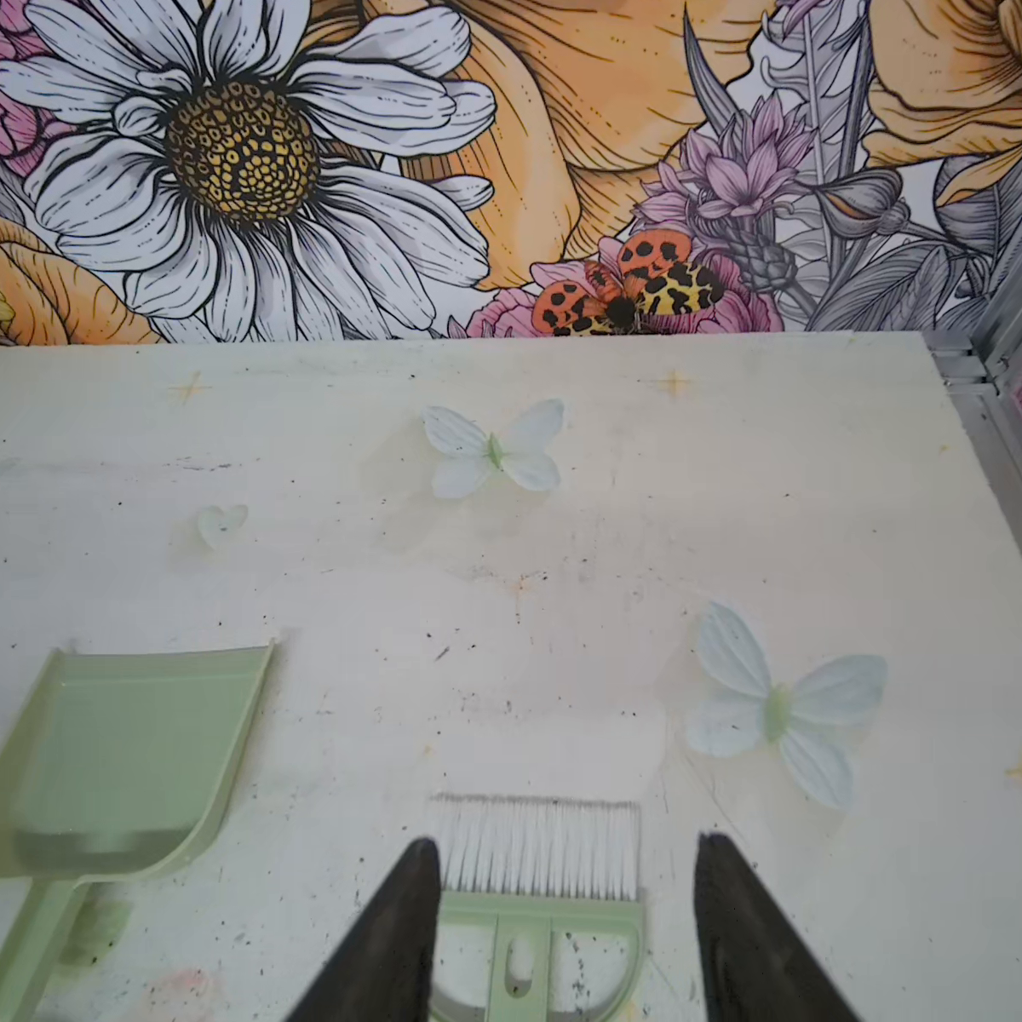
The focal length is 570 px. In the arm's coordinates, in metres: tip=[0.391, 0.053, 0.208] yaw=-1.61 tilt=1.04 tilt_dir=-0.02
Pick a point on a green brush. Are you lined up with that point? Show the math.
Green brush: at (541, 860)
Spot straight below the gripper: (579, 912)
Gap right in the image ≈ -0.018 m
Gap up in the image ≈ 0.020 m
Image right, in the arm's axes = (cos(yaw), sin(yaw)) = (cos(-1.61), sin(-1.61)) = (-0.039, -0.999)
Image up, in the arm's axes = (-sin(yaw), cos(yaw)) = (0.999, -0.039)
Move = gap right · image right + gap up · image up = -0.018 · (-0.039, -0.999) + 0.020 · (0.999, -0.039) = (0.021, 0.017) m
New position = tip + move = (0.391, 0.053) + (0.021, 0.017) = (0.412, 0.070) m
Distance to move = √(0.021² + 0.017²) = 0.027 m
Lined up (within 0.02 m)? 0.027 ≥ 0.02, so no
